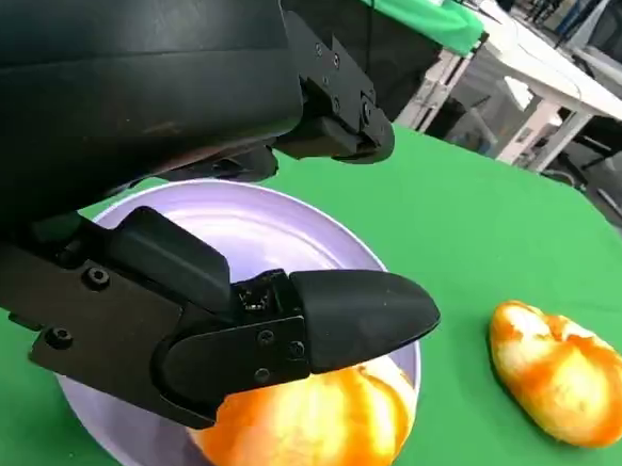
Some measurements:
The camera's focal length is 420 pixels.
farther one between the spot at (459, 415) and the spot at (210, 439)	The spot at (459, 415)
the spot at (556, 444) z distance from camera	0.269 meters
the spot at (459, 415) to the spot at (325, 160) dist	0.254 meters
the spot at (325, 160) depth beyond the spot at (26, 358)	0.226 meters
